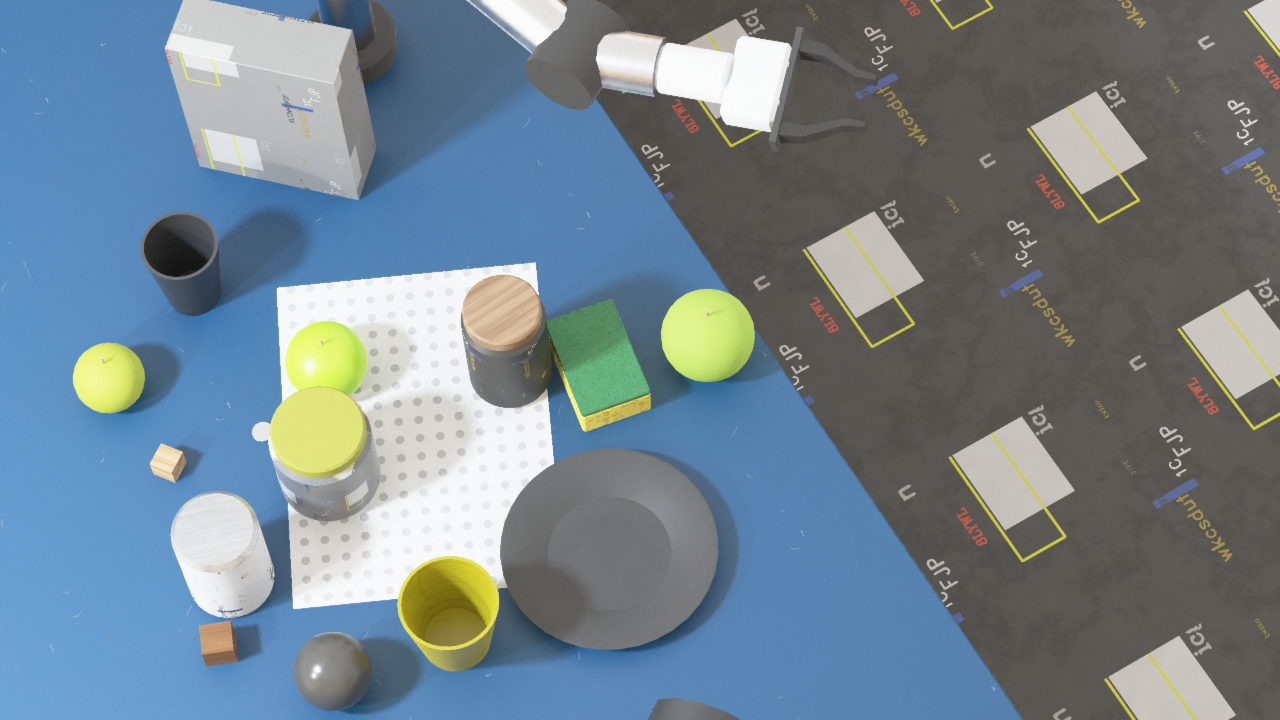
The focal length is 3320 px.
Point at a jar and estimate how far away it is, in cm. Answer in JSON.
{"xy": [506, 341], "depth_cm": 282.9}
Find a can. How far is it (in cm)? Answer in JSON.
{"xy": [222, 554], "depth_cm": 276.7}
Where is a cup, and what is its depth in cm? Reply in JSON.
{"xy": [450, 611], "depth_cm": 285.2}
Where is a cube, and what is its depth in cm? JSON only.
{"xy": [218, 643], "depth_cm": 282.1}
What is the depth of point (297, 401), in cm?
283.6
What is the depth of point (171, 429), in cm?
294.2
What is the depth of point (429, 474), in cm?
291.4
